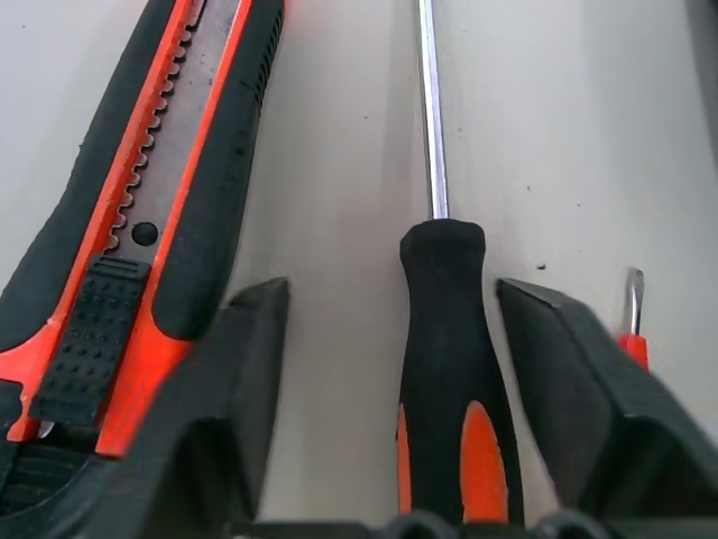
**Question:** Quick sanity check: the spot at (x=657, y=321) more than 300mm out from the camera? Reply YES or NO.
**Answer:** NO

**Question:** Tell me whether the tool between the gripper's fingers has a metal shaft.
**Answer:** Yes, it does.

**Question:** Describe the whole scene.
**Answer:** A utility knife with a red-orange and black body lies on the left of a pale surface, and a screwdriver with a black and orange handle lies near the middle, between two dark gripper fingers. The tip of a smaller tool with a red handle shows on the right, partly hidden by a finger. A few dark specks are scattered over the surface.

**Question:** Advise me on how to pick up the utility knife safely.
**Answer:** Grip its handle, keeping clear of the blade.

